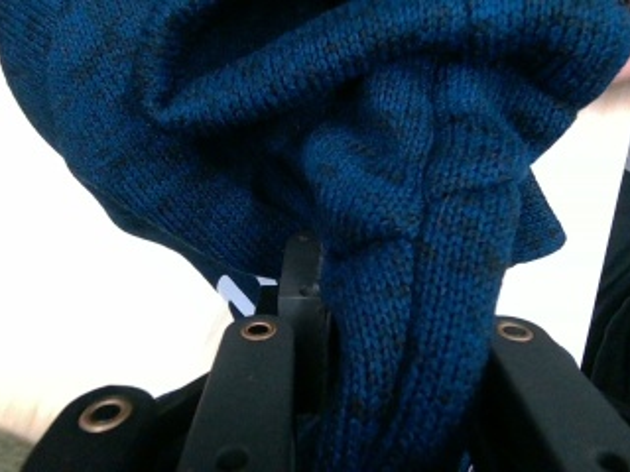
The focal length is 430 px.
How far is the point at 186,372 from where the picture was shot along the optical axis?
1.017 ft

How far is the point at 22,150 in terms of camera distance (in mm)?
334

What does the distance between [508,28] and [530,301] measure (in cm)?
29.5

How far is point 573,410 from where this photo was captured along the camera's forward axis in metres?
0.056

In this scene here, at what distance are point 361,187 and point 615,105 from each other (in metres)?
0.375

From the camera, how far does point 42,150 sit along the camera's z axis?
0.334 m

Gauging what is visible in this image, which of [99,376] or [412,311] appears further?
[99,376]

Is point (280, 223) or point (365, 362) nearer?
point (365, 362)

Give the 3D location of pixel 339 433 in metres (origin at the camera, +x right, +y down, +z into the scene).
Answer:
(0.004, 0.033, 0.072)

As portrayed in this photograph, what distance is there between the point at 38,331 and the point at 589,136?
45.3 cm

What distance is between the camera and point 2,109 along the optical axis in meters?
0.340

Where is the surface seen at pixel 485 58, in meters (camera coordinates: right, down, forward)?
(0.032, -0.033, 0.078)

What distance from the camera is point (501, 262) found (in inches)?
2.84

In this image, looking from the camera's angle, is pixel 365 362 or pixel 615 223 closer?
pixel 365 362

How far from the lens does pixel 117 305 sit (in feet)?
1.037

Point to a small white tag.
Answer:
(235,292)

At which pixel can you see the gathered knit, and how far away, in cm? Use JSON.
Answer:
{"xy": [418, 295], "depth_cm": 7.1}

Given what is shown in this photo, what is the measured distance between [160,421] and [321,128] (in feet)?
0.200

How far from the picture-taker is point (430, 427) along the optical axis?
0.069 metres
